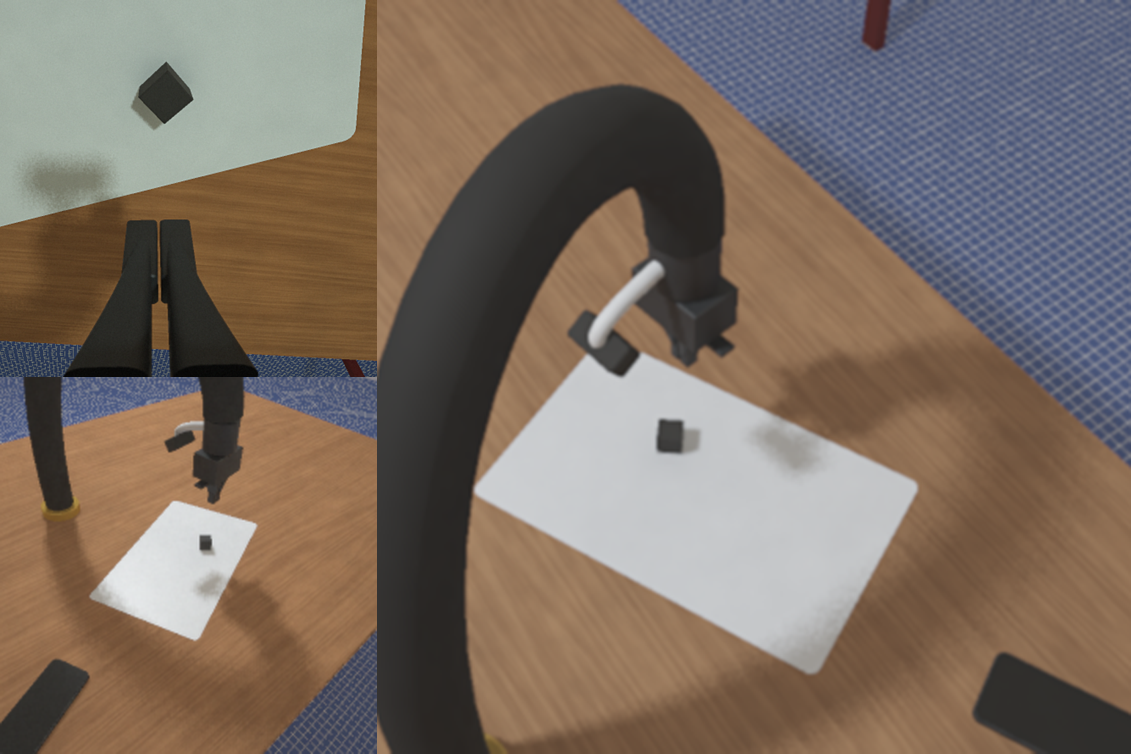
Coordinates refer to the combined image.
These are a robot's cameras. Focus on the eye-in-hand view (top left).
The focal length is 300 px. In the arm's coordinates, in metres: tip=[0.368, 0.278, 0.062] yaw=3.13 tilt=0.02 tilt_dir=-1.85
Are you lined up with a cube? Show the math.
Cube: pixel (165, 93)
Spot straight below the gripper: (155, 107)
Offset right in the image ≈ 0.007 m
Offset up in the image ≈ 0.019 m
Image right, in the arm's axes = (cos(yaw), sin(yaw)) = (cos(3.13), sin(3.13)) = (-1.000, 0.012)
Image up, in the arm's axes = (-sin(yaw), cos(yaw)) = (-0.012, -1.000)
Move = offset right × image right + offset up × image up = 0.007 × (-1.000, 0.012) + 0.019 × (-0.012, -1.000) = (-0.007, -0.019) m
Goal = tip + move = (0.368, 0.278) + (-0.007, -0.019) = (0.361, 0.259) m
Length of the move = √((-0.007)² + (-0.019)²) = 0.02025 m
Lined up (within 0.02 m)? 0.02025 ≥ 0.02, so no
